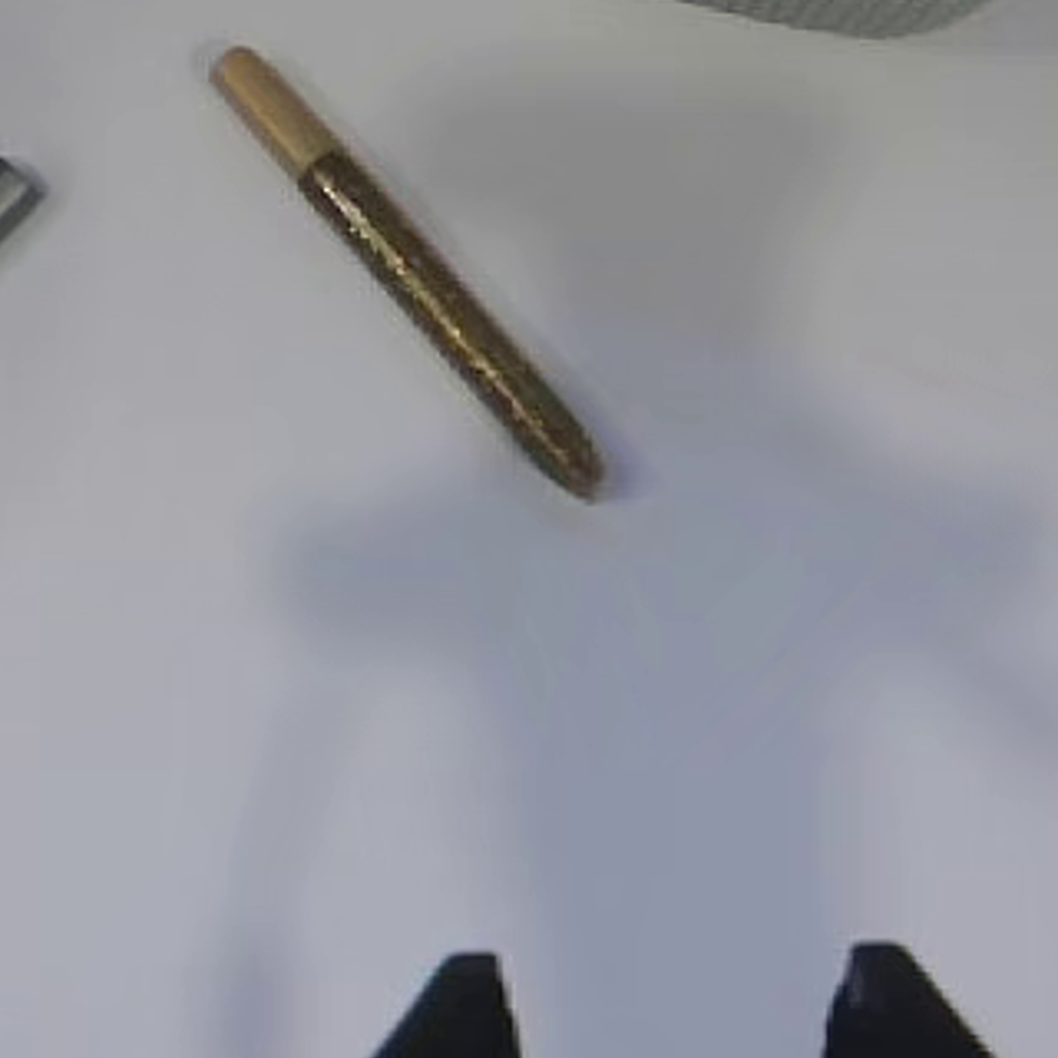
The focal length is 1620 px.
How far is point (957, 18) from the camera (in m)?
0.40
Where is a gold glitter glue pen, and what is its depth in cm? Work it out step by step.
Position in the image: (295, 137)
Opposite edges: (225, 55), (596, 485)
Size in the image = sqrt((596 - 225)^2 + (485 - 55)^2) = 568 px
Actual size ≈ 12.9 cm
Distance = focal length * actual size / size in the image = 1620 * 12.9 / 568 = 36.8 cm
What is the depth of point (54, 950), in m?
0.35
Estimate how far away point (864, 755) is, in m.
0.38
